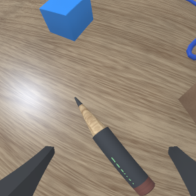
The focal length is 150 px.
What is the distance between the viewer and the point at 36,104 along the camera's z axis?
0.431 ft

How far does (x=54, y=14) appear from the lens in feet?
0.401

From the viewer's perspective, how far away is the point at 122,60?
13.6 centimetres

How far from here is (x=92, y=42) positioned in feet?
0.482

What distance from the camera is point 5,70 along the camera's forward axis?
149 millimetres

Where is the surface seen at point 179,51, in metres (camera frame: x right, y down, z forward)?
(0.081, -0.046, 0.134)

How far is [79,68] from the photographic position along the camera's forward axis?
0.139 meters

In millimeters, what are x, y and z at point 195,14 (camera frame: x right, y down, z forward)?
(126, -107, 149)

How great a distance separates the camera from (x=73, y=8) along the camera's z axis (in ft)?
0.388

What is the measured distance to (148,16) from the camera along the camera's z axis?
6.01 inches

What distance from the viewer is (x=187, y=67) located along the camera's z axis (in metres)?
0.127

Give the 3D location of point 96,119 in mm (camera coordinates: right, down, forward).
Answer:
(-1, 16, 110)
